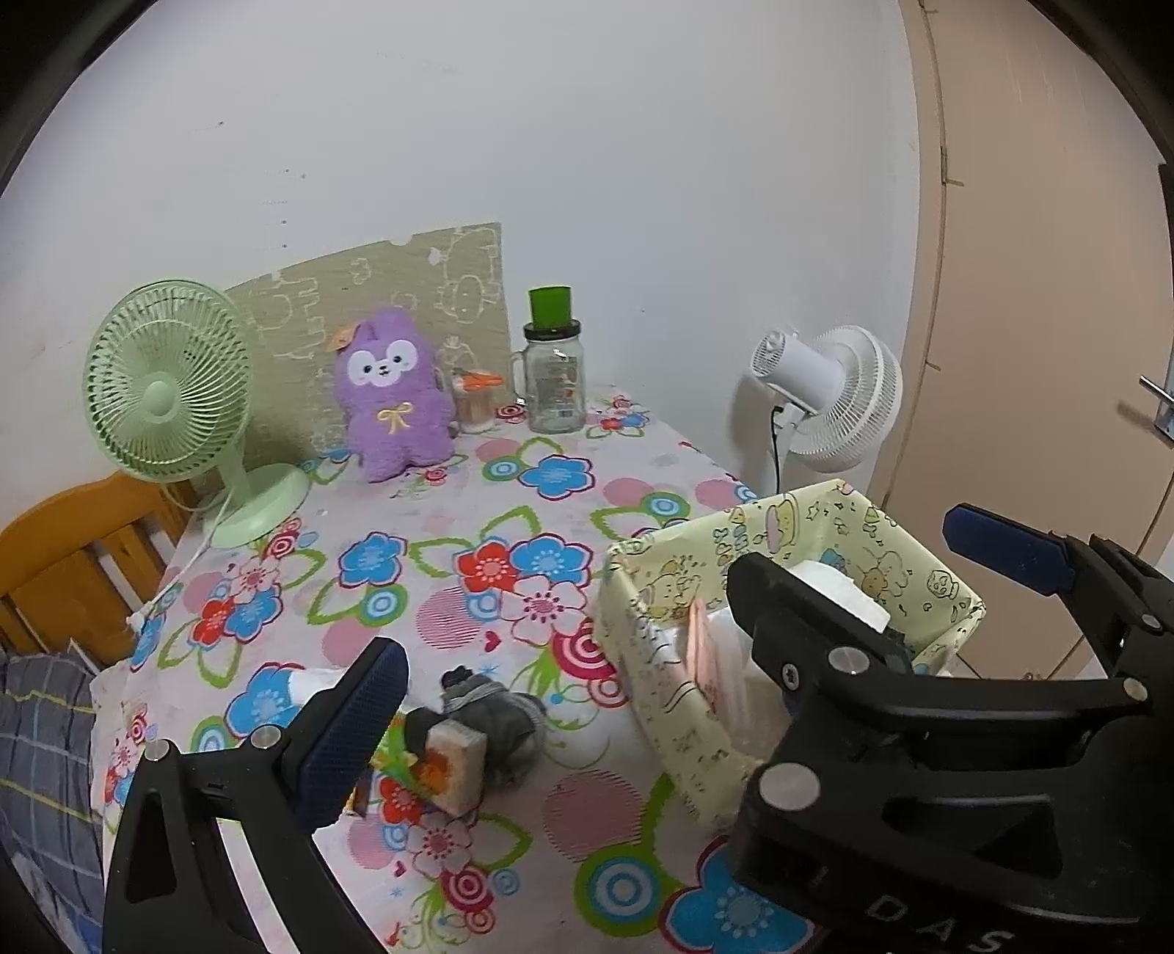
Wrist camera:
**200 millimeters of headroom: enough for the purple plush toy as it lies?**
Yes.

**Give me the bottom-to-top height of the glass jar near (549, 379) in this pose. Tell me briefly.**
It's 125 millimeters tall.

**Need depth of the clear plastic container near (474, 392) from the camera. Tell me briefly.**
Roughly 566 millimeters from the viewpoint.

